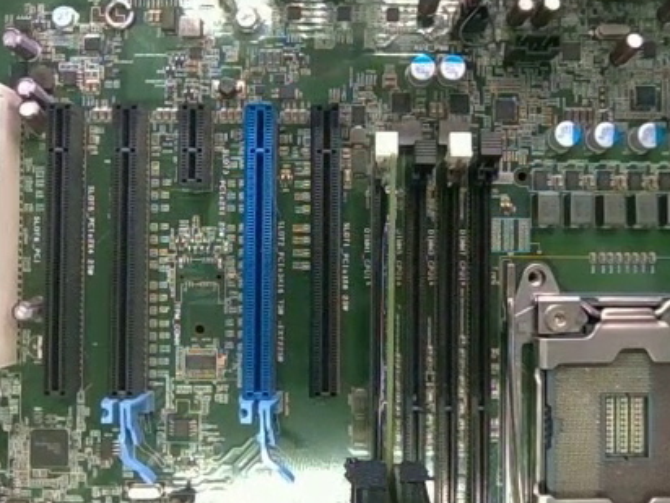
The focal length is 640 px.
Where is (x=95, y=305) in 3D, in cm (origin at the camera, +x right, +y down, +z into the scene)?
(-7.7, 1.7, 20.8)

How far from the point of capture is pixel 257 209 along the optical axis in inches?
7.99

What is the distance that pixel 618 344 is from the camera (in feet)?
0.65

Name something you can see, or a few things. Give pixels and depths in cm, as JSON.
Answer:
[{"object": "ram", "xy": [387, 318], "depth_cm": 20.2}, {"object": "empty CPU socket", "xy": [625, 414], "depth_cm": 20.2}]

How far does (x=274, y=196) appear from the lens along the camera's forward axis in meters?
0.21

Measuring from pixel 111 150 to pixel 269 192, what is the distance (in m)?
0.05

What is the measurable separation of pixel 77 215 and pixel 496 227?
0.443ft

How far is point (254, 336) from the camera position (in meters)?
0.20

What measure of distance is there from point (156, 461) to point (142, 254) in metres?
0.07

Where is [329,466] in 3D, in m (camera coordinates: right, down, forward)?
(-0.002, 0.069, 0.206)

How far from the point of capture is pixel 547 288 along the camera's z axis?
205 millimetres

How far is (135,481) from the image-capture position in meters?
0.21

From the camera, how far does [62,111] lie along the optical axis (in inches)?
7.96

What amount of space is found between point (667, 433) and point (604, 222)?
0.234 feet

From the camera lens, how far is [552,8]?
195 mm
